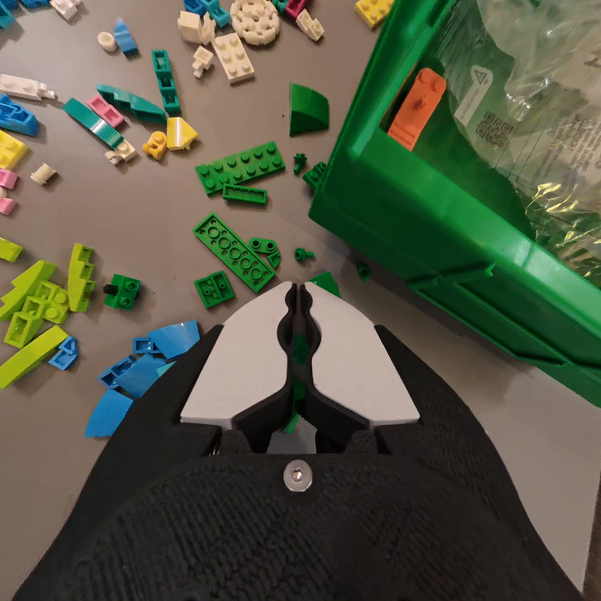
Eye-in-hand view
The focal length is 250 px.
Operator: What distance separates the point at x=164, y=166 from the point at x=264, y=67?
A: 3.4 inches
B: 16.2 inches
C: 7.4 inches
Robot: A: 3.4 inches
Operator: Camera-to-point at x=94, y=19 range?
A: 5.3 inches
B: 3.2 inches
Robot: A: 5.3 inches
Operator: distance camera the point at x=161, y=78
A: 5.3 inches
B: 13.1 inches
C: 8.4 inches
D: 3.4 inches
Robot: A: 5.3 inches
